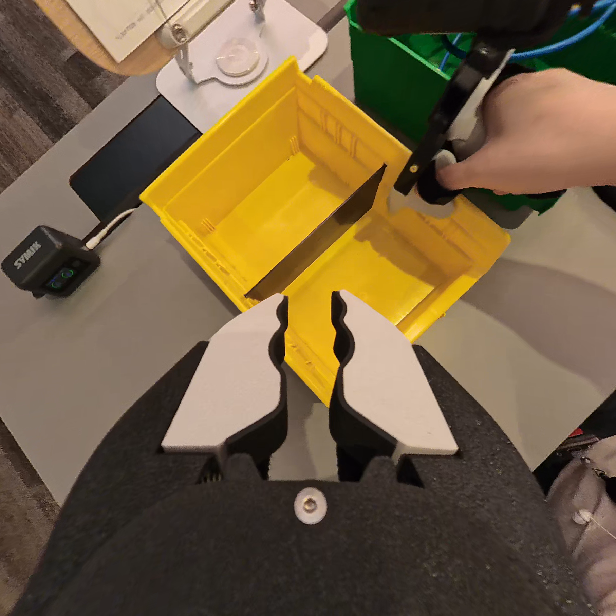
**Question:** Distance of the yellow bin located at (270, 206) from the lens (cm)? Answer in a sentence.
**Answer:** Relative to the camera, the yellow bin located at (270, 206) sits at a depth of 37.1 centimeters.

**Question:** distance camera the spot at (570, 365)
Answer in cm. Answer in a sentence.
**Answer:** The picture puts the spot at (570, 365) at a depth of 29.9 centimeters.

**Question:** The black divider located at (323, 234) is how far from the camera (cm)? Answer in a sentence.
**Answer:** Judging by eye, the black divider located at (323, 234) is 30.4 centimeters from the camera.

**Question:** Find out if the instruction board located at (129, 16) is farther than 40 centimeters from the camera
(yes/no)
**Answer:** No.

